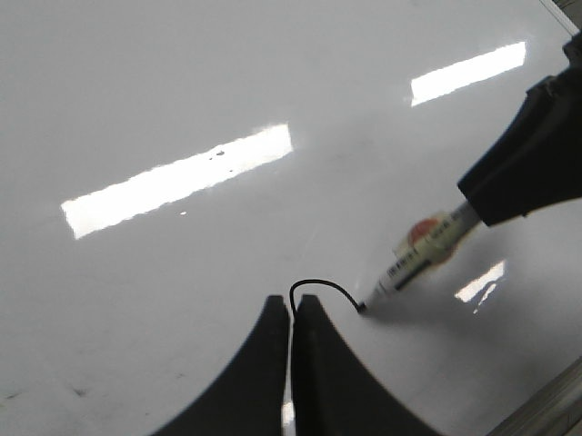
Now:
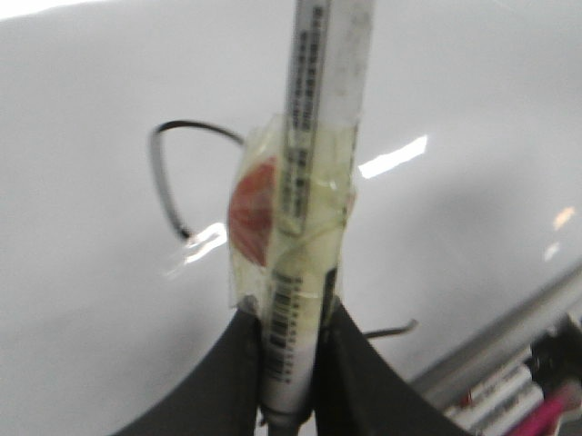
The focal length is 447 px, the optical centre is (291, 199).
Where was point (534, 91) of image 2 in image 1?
hidden
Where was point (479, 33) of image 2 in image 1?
hidden
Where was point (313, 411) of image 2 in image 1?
on the gripper
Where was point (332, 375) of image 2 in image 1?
on the gripper
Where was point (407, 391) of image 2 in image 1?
on the gripper
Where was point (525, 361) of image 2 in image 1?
out of view
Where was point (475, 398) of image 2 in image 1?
out of view
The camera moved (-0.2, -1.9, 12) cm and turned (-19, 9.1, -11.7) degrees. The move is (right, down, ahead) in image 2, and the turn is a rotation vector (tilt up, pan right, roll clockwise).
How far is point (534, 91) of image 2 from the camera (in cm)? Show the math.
Same point in image 1: hidden, so can't triangulate
Depth: about 28.0 cm
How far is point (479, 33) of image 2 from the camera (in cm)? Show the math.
Same point in image 1: hidden, so can't triangulate
Depth: about 26.2 cm
